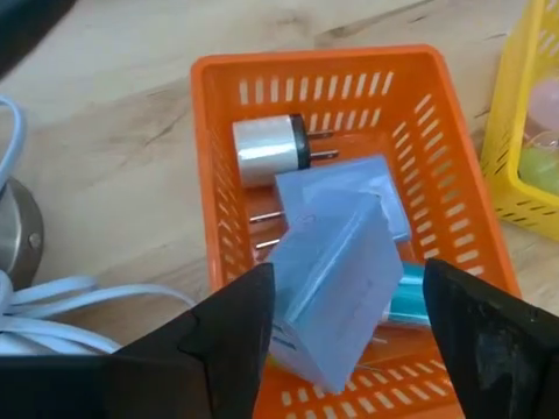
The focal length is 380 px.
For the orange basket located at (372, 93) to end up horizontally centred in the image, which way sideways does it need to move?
Left
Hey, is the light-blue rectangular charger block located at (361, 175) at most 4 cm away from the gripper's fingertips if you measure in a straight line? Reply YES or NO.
NO
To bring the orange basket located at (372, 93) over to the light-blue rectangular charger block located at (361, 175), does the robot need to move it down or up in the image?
Down
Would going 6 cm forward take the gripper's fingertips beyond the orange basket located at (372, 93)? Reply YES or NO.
NO
